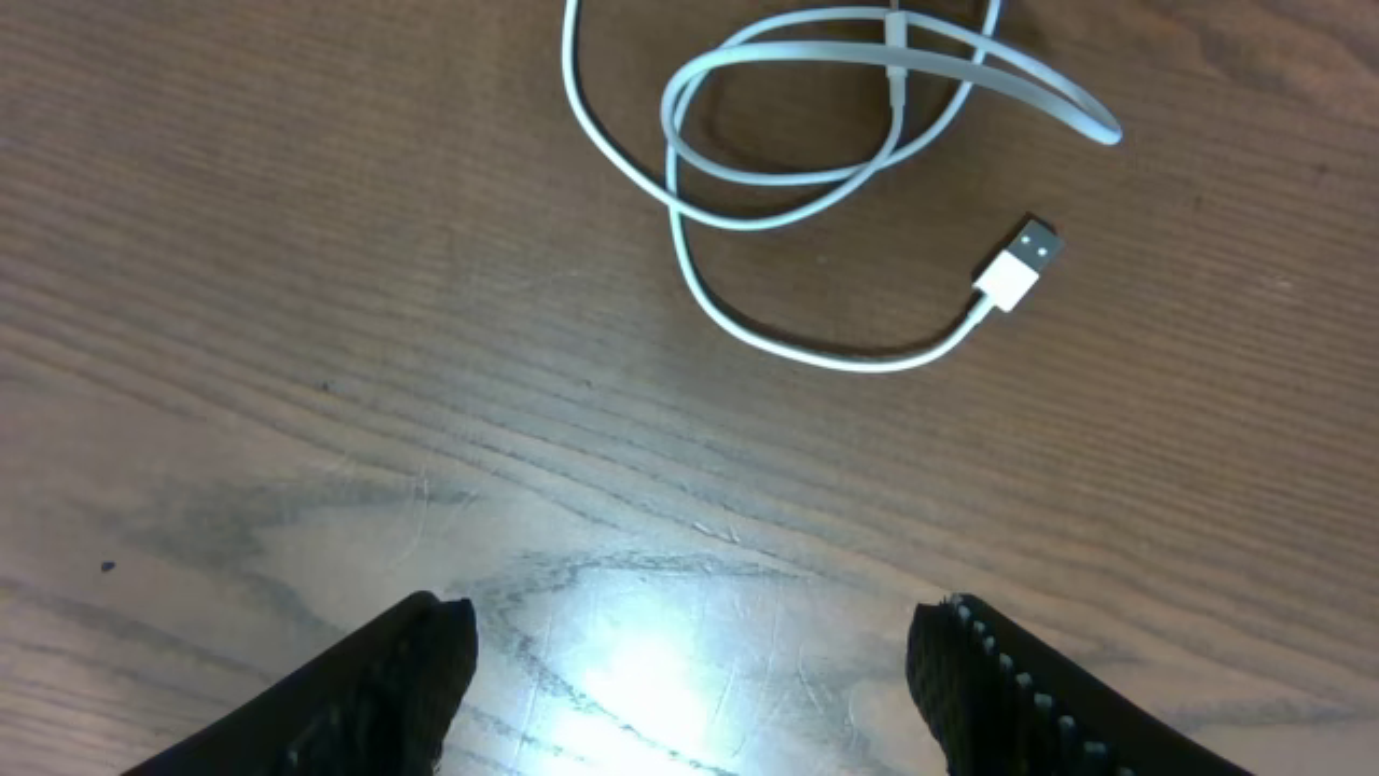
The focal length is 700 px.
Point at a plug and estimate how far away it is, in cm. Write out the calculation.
Pixel: (1007, 279)
Endpoints: (990, 298), (1050, 228)
Apparent size = √((1050 − 990)² + (298 − 228)²) = 92 px
True size ≈ 2.8 cm
Distance = focal length × true size / apparent size = 700 × 2.8 / 92 = 21.3 cm
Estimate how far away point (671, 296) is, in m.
0.21
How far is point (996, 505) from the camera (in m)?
0.22
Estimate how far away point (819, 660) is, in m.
0.23
